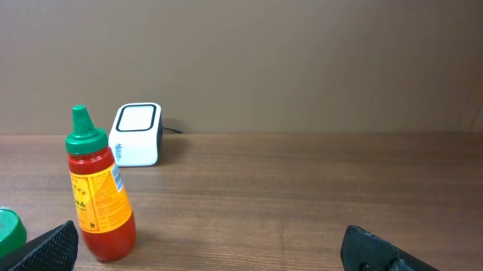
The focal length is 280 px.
### In an image editor, if I drag the gripper horizontally until it overlaps the white barcode scanner, which direction, right or left, do I drag?
Left.

### Which side of the white barcode scanner do I nudge, left or right, so it ends up closer to the middle of the image?
Left.

